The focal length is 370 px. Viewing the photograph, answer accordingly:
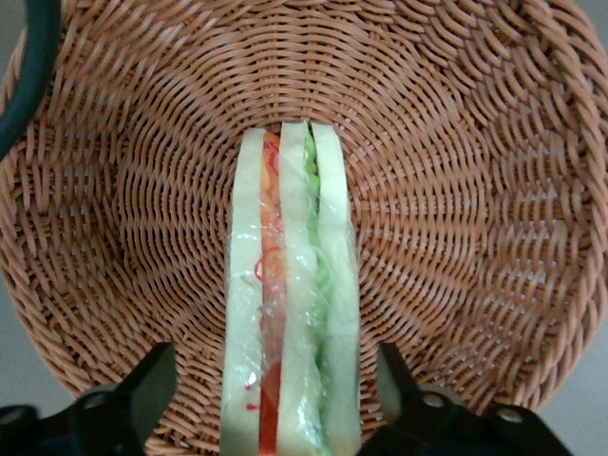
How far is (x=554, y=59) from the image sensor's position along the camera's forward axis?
15.1 centimetres

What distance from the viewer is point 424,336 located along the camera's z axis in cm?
21.2

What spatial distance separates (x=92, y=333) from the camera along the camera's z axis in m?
0.203

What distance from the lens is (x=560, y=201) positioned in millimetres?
166

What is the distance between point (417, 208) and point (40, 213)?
20.0 cm

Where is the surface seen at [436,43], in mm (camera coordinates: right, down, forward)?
(64, -94, 181)

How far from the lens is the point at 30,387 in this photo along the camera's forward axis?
10.16 inches

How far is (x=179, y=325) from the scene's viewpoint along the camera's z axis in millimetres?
225

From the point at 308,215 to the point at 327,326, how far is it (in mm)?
46

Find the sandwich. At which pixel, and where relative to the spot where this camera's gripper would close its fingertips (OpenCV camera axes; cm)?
(289, 303), offset (0.6, -2.7, -3.2)

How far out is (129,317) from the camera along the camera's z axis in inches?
8.61

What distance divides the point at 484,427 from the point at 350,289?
60 millimetres

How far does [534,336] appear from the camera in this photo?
6.78 inches

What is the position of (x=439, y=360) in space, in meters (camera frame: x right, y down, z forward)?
(0.074, 0.071, 0.204)

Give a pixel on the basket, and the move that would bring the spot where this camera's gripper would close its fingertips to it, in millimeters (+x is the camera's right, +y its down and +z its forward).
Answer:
(476, 189), offset (103, -76, 34)

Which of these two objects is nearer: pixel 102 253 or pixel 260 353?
pixel 260 353

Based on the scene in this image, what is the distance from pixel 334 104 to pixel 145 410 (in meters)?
0.164

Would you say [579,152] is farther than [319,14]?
No

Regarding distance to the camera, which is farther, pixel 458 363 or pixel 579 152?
pixel 458 363
